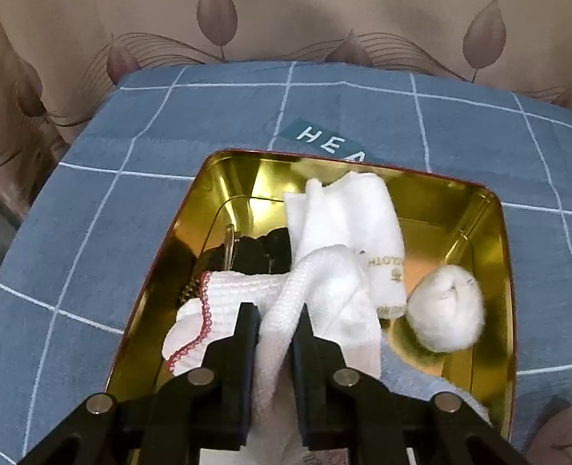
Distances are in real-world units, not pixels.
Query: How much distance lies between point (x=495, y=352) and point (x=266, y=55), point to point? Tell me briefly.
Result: About 13.3 inches, straight-line.
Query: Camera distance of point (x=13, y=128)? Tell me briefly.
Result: Depth: 14.5 inches.
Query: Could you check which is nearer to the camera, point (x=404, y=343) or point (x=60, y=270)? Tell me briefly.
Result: Pretty sure it's point (x=404, y=343).
